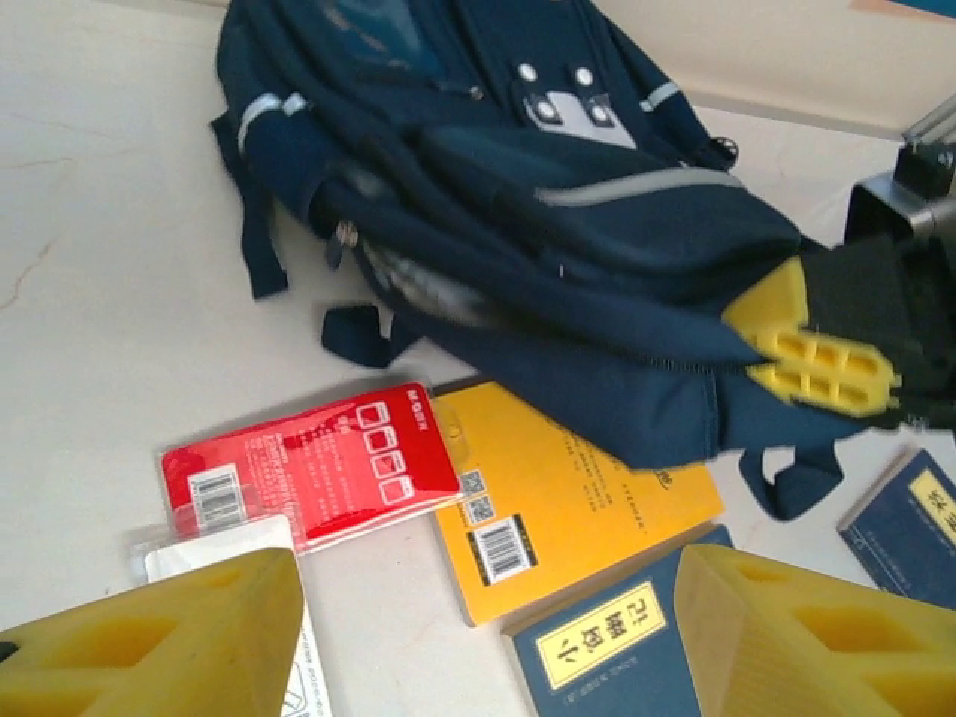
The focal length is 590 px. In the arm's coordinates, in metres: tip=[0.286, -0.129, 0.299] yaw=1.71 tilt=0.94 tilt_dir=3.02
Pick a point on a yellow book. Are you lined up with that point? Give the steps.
Yellow book: at (575, 484)
Where the gripper would land if lowered straight down: (328, 620)
Offset right in the image ≈ 0.155 m
Offset up in the image ≈ 0.086 m
Image right, in the arm's axes = (cos(yaw), sin(yaw)) = (cos(1.71), sin(1.71)) = (-0.139, 0.990)
Image up, in the arm's axes = (-sin(yaw), cos(yaw)) = (-0.990, -0.139)
Move = offset right × image right + offset up × image up = 0.155 × (-0.139, 0.990) + 0.086 × (-0.990, -0.139) = (-0.107, 0.141) m
Target = tip + move = (0.286, -0.129) + (-0.107, 0.141) = (0.179, 0.012) m
Distance to move = √((-0.107)² + 0.141²) = 0.177 m
Lined up (within 0.02 m)? 0.177 ≥ 0.02, so no
